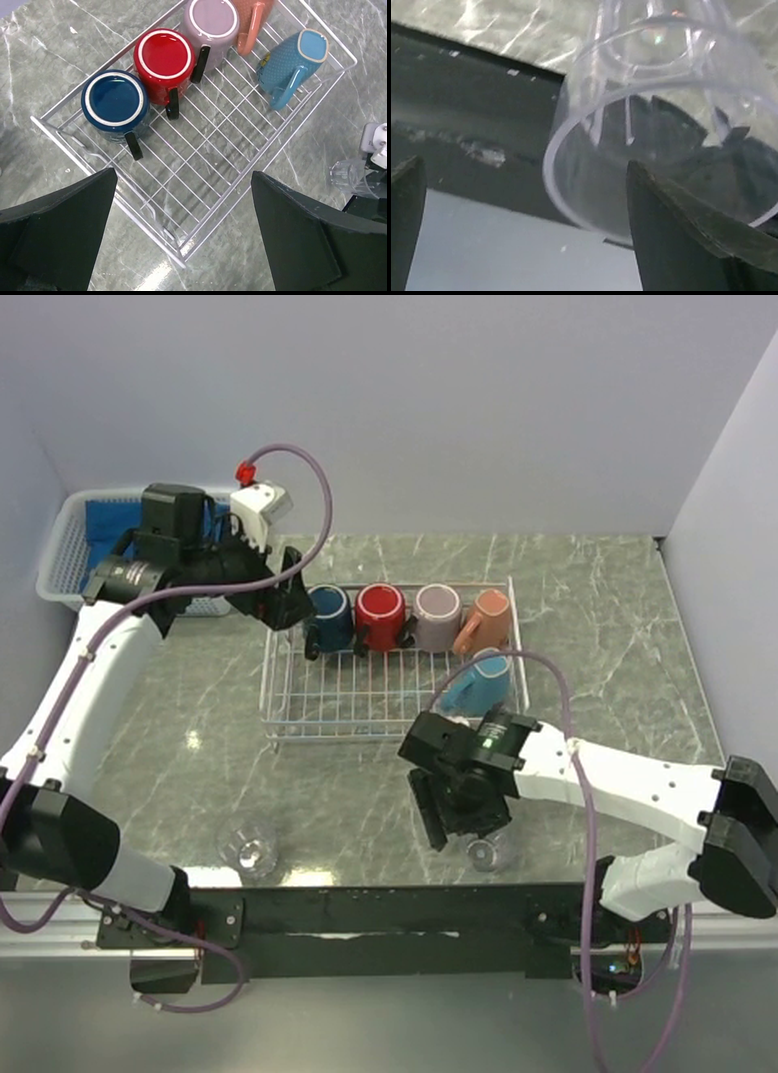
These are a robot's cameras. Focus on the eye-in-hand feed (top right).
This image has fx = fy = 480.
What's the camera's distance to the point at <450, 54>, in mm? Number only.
236
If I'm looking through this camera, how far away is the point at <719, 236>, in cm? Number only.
9
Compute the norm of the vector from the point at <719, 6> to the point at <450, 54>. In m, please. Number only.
0.13
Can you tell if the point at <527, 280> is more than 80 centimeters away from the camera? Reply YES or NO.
NO.
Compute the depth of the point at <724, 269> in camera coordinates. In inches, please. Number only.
3
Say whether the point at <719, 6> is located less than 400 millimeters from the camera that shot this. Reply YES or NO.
YES.
